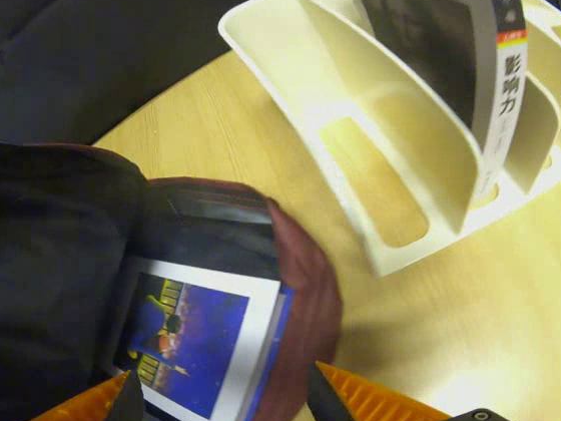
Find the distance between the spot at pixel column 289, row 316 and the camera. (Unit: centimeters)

The spot at pixel column 289, row 316 appears at a camera distance of 24.2 centimeters.

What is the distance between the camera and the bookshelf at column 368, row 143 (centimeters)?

From the lens, the bookshelf at column 368, row 143 is about 33.3 centimeters away.

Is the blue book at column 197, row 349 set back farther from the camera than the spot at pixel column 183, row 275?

No

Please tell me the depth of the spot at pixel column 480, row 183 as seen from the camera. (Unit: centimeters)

The camera is separated from the spot at pixel column 480, row 183 by 17.5 centimeters.

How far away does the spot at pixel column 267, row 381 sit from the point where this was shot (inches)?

Along the camera's viewing axis, the spot at pixel column 267, row 381 is 8.6 inches out.

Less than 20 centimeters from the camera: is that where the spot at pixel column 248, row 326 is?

No

